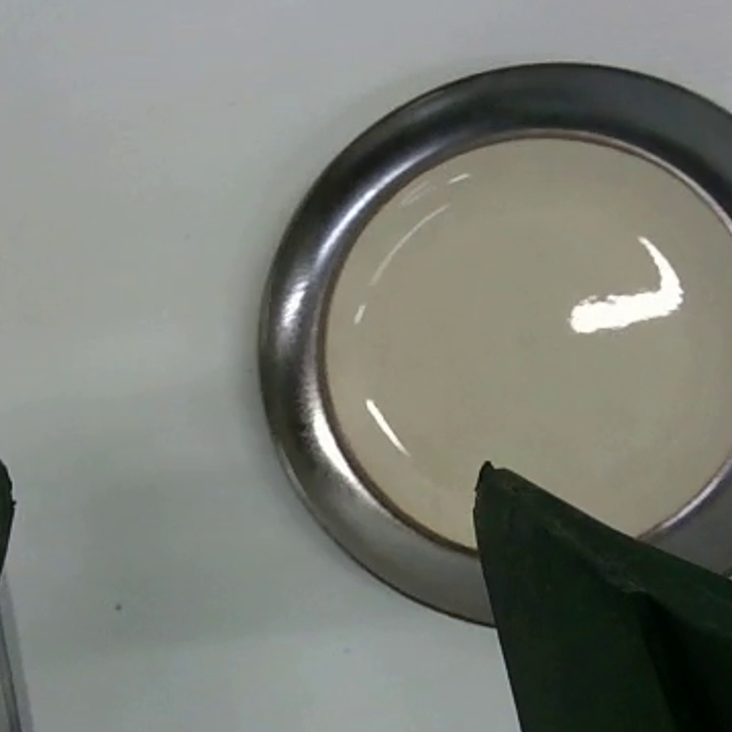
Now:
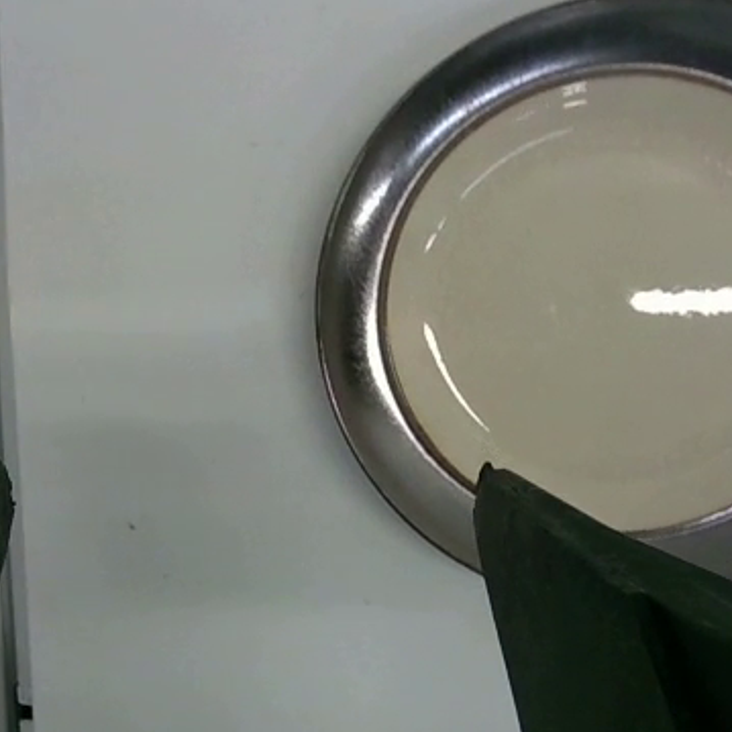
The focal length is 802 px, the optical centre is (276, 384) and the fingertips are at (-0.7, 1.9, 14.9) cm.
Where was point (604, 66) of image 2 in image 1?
[497, 134]
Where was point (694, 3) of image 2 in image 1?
[563, 74]
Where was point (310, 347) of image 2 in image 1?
[259, 414]
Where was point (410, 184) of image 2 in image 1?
[333, 260]
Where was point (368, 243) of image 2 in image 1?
[302, 319]
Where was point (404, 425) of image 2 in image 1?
[353, 479]
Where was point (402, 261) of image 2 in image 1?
[335, 332]
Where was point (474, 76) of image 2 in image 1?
[379, 157]
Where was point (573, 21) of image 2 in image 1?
[462, 100]
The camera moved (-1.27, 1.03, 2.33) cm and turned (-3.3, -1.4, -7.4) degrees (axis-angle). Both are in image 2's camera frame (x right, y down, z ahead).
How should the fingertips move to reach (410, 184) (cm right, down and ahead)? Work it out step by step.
Match in image 1: (333, 260)
Lens distortion: small
Corrected for the turn = (333, 260) rotated by (3.3, 1.4, 7.4) degrees = (372, 222)
Shift in x = 372 - 410 = -38 px
Pixels from centre = 372 - 276 = 96 px
Depth = (focal length × move right - pixels from centre × move ahead) / shift = (802 × (-1.27) - 96 × 2.33) / (-38) = (-1018.54 - 223.68) / (-38) = -1242.22 / (-38) = 32.7 cm
Right of the camera = (x - centre x) × depth / focal length = (410 - 276) × 32.7 / 802 = 5.5 cm
Down from the camera = (y - centre y) × depth / focal length = (184 - 384) × 32.7 / 802 = -8.2 cm
Offset = (right, down, depth) - fingertips = (5.5, -8.2, 32.7) - (-0.7, 1.9, 14.9) = (6.2, -10.1, 17.8) cm
Between the fingers? no
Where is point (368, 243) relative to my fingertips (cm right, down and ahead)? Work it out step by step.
Match in image 1: (302, 319)
Lens distortion: small
Corrected for the turn = (302, 319) rotated by (3.3, 1.4, 7.4) degrees = (333, 277)
Shift in x = 333 - 368 = -35 px
Pixels from centre = 333 - 276 = 57 px
Depth = (focal length × move right - pixels from centre × move ahead) / shift = (802 × (-1.27) - 57 × 2.33) / (-35) = (-1018.54 - 132.81) / (-35) = -1151.35 / (-35) = 32.9 cm
Right of the camera = (x - centre x) × depth / focal length = (368 - 276) × 32.9 / 802 = 3.8 cm
Down from the camera = (y - centre y) × depth / focal length = (243 - 384) × 32.9 / 802 = -5.8 cm
Offset = (right, down, depth) - fingertips = (3.8, -5.8, 32.9) - (-0.7, 1.9, 14.9) = (4.5, -7.7, 18.0) cm
Between the fingers? no
